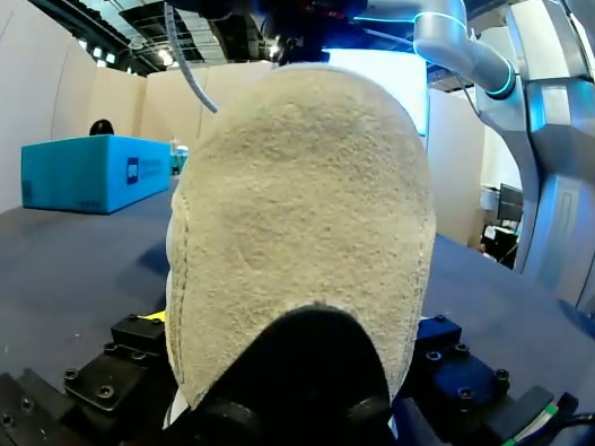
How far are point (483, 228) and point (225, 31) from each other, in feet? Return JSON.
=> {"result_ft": 19.0}
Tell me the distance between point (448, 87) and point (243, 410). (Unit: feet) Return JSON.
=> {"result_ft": 14.9}
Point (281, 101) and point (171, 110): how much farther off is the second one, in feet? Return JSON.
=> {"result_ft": 6.8}
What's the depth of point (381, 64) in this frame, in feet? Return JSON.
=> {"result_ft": 4.7}
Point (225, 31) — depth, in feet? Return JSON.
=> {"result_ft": 12.0}
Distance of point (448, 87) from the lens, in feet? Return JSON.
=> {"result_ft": 9.7}
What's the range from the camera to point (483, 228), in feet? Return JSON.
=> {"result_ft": 7.4}
